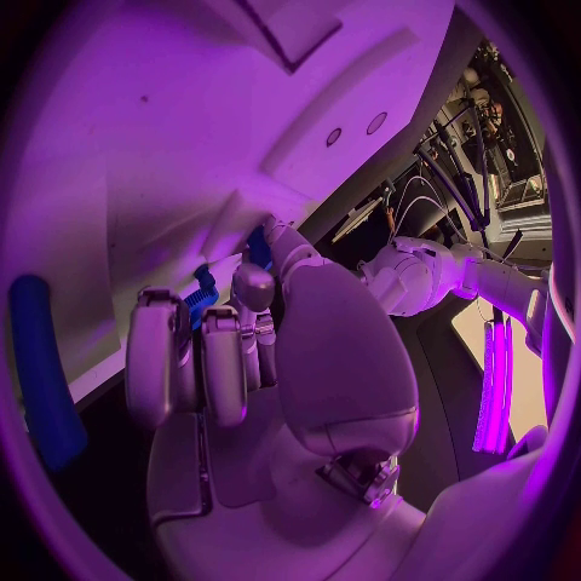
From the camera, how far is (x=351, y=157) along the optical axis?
13.0 centimetres

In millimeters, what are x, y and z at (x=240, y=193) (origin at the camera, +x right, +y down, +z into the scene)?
(-27, -45, 85)

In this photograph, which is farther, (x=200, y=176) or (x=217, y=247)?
(x=217, y=247)

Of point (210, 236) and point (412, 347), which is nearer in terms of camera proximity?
point (210, 236)

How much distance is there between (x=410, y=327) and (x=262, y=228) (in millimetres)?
2944

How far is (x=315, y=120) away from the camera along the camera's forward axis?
65mm

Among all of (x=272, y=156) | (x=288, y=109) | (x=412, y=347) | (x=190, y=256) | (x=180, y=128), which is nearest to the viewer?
(x=180, y=128)

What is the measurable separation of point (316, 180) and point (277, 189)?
0.132ft

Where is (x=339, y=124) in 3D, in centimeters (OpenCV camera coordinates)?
(3.2, -8.0, 7.5)

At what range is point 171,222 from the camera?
0.065 metres

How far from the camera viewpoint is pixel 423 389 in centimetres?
137.1

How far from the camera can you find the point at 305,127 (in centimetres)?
6.8

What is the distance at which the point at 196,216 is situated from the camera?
0.076 metres

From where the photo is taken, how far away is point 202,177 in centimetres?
6.0

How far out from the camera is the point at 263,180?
0.301 ft

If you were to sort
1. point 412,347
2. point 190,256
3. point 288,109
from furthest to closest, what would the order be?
1. point 412,347
2. point 190,256
3. point 288,109

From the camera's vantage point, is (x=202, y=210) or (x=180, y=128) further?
(x=202, y=210)

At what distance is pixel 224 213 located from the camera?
0.297 feet

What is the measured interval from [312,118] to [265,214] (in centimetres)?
6.9

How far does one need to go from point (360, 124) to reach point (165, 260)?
0.487 ft

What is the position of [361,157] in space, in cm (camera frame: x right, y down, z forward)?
(8.2, -11.6, 14.5)

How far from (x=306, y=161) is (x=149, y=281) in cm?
11.8
